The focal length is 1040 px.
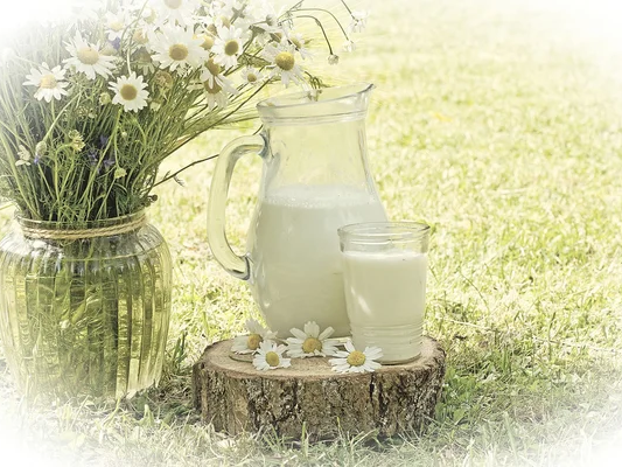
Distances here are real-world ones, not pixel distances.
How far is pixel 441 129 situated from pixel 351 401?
363 cm

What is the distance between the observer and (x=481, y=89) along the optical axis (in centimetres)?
656

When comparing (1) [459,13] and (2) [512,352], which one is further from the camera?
(1) [459,13]

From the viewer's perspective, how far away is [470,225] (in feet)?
13.5

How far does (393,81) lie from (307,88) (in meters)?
4.22

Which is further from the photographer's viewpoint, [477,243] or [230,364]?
[477,243]

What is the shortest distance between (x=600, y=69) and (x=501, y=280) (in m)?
3.87

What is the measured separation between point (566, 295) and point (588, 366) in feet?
1.77

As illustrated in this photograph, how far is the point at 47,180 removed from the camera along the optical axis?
7.81 feet

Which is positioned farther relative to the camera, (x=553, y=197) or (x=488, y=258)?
(x=553, y=197)

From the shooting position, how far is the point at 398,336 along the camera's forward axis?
2.36 metres

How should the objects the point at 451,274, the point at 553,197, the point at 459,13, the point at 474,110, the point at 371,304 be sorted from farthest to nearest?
the point at 459,13 > the point at 474,110 > the point at 553,197 > the point at 451,274 > the point at 371,304

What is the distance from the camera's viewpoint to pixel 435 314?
319cm

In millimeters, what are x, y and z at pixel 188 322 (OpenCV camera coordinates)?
(-370, 269, 3128)

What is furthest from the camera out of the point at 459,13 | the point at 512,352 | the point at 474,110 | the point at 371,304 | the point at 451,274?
the point at 459,13

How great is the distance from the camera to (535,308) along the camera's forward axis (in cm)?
327

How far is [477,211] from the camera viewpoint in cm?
433

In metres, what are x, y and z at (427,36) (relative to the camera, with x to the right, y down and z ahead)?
(0.89, -1.49, 7.85)

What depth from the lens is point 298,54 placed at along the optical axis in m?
2.43

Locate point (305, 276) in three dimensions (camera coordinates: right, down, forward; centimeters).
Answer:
(-1, 10, 241)

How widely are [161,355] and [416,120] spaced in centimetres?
361

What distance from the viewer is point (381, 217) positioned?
98.4 inches

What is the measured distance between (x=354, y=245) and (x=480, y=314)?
1012 millimetres
